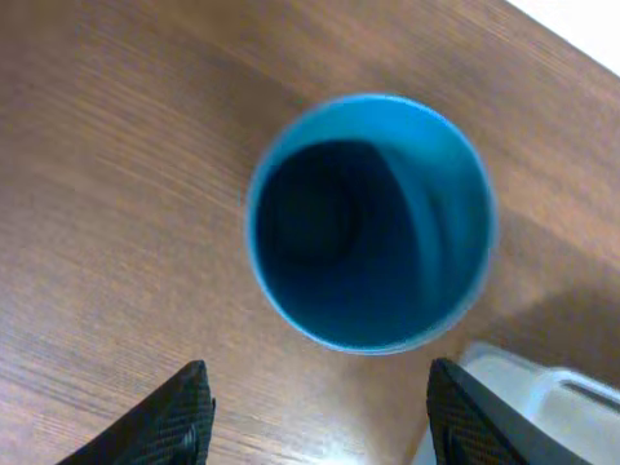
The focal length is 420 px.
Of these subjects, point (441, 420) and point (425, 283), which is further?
point (425, 283)

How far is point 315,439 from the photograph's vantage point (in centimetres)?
32.2

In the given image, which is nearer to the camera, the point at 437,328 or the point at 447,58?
the point at 437,328

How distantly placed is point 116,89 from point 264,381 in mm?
231

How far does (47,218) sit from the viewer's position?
11.24 inches

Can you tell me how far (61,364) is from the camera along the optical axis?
29.1cm

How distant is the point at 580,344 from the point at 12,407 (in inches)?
17.45

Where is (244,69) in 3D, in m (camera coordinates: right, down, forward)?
(-0.046, -0.116, 0.300)

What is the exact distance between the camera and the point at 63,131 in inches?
11.20

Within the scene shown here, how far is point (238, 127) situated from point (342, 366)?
195 millimetres

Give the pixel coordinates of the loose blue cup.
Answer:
(370, 239)

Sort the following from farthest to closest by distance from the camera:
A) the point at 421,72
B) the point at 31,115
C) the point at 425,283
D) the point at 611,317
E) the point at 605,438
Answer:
1. the point at 611,317
2. the point at 421,72
3. the point at 31,115
4. the point at 605,438
5. the point at 425,283

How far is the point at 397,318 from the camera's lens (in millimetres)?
175

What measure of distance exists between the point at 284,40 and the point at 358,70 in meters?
0.058

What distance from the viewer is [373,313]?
0.191 metres

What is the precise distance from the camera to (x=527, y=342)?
346 mm

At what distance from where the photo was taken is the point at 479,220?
0.516 feet

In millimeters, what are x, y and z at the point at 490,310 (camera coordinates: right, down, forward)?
(149, 64, 339)
